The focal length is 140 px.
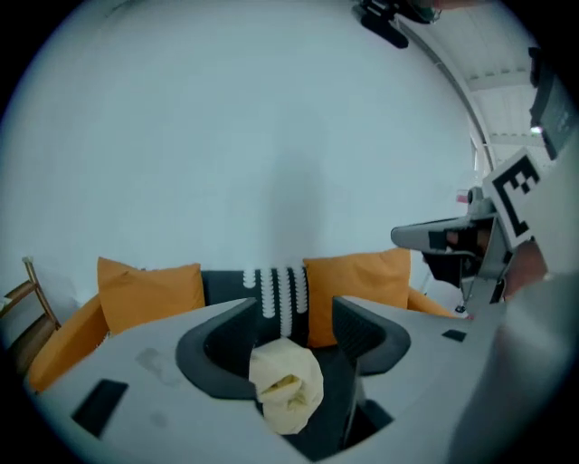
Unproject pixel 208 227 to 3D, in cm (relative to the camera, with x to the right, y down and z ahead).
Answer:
(-29.1, -1.4, 43.9)

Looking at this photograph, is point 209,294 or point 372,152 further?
point 372,152

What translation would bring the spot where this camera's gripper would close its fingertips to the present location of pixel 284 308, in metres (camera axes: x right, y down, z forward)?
(-0.033, 0.242, 0.369)

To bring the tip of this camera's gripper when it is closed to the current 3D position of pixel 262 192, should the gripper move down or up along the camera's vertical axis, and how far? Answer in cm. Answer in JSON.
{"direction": "up", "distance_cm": 18.8}

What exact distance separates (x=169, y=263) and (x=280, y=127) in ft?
2.17

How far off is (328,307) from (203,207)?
54.8cm

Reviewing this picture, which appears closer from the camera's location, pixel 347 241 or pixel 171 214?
pixel 171 214

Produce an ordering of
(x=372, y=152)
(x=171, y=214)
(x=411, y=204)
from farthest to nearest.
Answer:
(x=411, y=204)
(x=372, y=152)
(x=171, y=214)

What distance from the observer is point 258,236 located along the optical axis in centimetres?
49.1

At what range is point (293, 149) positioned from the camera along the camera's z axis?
1.493 feet

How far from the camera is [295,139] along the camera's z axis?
448 millimetres

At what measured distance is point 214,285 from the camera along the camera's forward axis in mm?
432

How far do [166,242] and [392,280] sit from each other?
2.887ft

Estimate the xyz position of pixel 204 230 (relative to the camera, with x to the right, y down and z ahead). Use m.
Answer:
(-0.306, -0.001, 0.438)

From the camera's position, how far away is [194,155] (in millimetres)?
376

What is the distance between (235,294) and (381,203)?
0.76 metres

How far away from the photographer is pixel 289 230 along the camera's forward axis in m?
0.51

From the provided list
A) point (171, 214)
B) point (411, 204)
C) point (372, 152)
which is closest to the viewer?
point (171, 214)

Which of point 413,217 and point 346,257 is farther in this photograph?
point 413,217

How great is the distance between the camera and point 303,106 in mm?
422

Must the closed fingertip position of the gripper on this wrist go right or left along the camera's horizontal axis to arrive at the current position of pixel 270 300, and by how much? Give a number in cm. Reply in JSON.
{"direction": "left", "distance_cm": 8.6}

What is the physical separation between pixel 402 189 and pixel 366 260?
1.660 feet

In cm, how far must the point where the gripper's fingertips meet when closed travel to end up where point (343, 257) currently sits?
39.7

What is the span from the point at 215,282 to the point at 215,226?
7.92 inches

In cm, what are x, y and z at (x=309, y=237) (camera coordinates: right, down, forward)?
(7.4, 2.7, 53.9)

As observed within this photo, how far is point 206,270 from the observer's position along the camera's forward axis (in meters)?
0.46

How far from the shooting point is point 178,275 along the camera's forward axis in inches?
12.38
